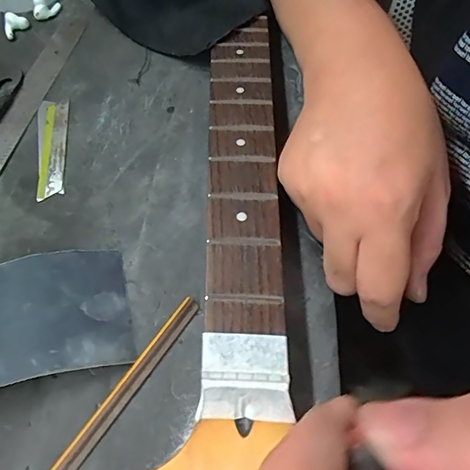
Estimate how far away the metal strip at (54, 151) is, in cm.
32.3
